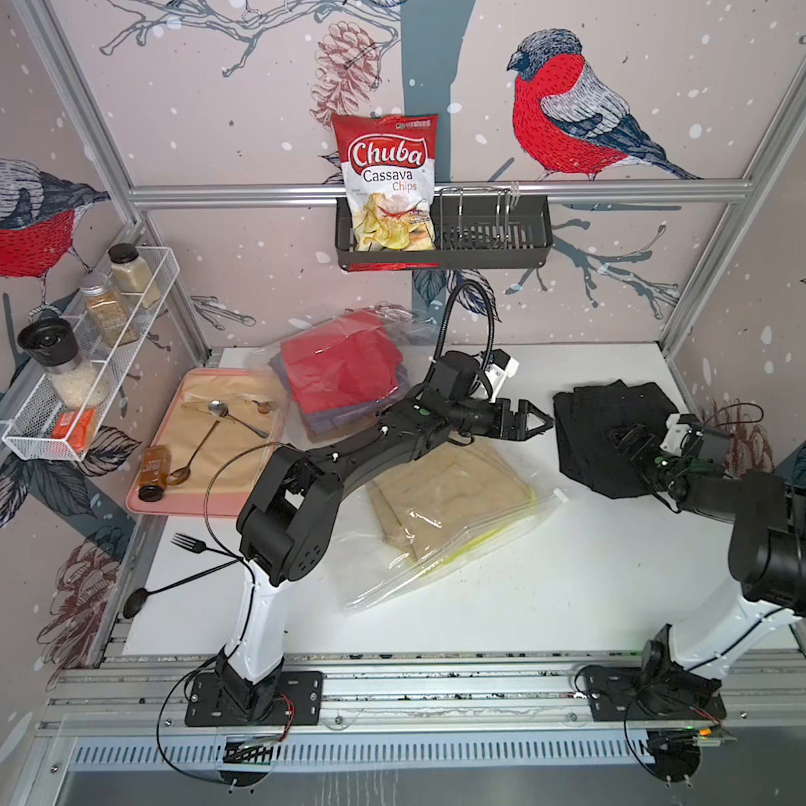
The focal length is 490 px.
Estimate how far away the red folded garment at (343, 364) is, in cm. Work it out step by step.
Actual span ≈ 24.1 cm
Opposite edges: (289, 381), (397, 347)
Span in pixels = sqrt((397 - 289)^2 + (381 - 347)^2) = 113 px
Distance from the camera = focal length * actual span / span in pixels = 490 * 24.1 / 113 = 104.5 cm
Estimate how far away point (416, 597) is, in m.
0.831
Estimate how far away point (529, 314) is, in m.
1.225
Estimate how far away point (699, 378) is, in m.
1.156
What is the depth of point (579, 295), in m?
1.195
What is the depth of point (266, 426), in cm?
107.5
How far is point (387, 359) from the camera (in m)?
1.064
